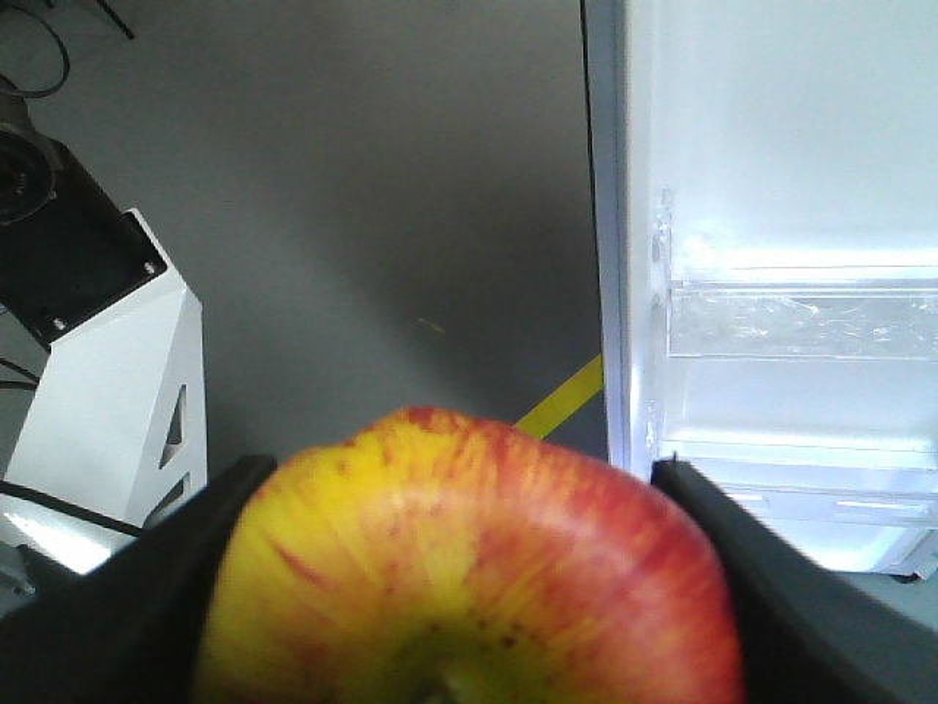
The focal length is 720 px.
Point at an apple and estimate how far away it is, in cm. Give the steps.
Position in the image: (444, 556)
Endpoints: (226, 555), (714, 555)
Size in the image = 714 - 226 = 488 px
Real size ≈ 5.7 cm
Distance from the camera = focal length × real size / size in the image = 720 × 5.7 / 488 = 8.4 cm
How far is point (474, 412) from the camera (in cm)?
128.8
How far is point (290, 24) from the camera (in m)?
2.17
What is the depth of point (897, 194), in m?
0.46
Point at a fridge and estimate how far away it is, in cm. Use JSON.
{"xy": [764, 131], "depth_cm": 42.7}
